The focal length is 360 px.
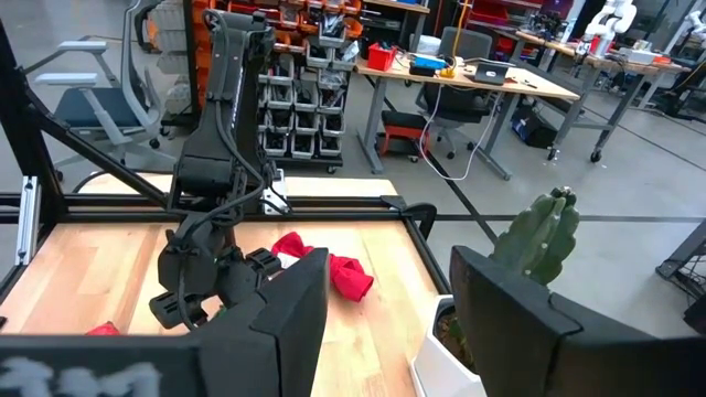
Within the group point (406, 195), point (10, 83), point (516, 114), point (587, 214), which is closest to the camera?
point (10, 83)

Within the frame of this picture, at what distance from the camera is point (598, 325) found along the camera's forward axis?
0.060 meters

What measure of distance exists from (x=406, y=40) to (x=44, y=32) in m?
3.905

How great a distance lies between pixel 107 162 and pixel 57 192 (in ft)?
0.395

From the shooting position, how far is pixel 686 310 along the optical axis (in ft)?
6.575

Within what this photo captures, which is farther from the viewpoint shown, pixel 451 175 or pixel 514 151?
pixel 514 151

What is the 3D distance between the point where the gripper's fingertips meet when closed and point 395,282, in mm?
620

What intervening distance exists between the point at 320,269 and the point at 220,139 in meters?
0.390

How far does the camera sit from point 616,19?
9.521ft

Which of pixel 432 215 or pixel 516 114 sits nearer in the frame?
pixel 432 215

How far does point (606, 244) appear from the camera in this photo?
2466 millimetres

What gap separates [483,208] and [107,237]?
7.712 ft

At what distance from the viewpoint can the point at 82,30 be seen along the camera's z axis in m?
3.585

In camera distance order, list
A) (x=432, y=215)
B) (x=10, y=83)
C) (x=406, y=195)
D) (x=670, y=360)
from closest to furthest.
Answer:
1. (x=670, y=360)
2. (x=10, y=83)
3. (x=432, y=215)
4. (x=406, y=195)

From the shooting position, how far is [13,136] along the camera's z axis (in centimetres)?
56.6

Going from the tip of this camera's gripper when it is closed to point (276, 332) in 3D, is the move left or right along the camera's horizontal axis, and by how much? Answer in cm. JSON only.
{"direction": "left", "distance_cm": 2.3}

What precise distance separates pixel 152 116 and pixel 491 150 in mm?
2672

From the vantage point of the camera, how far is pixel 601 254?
2360 millimetres

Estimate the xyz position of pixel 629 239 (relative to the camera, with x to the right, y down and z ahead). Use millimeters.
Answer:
(1986, 285, 2549)

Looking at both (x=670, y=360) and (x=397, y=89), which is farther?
(x=397, y=89)

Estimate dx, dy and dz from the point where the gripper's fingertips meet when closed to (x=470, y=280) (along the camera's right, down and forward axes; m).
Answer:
(0.019, 0.002, -0.020)

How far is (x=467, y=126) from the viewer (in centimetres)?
360.8

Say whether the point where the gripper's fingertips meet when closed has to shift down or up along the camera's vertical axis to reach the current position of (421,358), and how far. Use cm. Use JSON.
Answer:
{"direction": "down", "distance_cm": 20.5}

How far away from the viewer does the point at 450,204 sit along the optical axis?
8.300 ft

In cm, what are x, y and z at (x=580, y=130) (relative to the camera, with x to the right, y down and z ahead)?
(280.3, -86.4, 437.7)

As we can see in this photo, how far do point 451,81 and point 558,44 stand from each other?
1.700 meters

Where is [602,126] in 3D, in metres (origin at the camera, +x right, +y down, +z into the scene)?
(2.498, -0.746, 3.550)
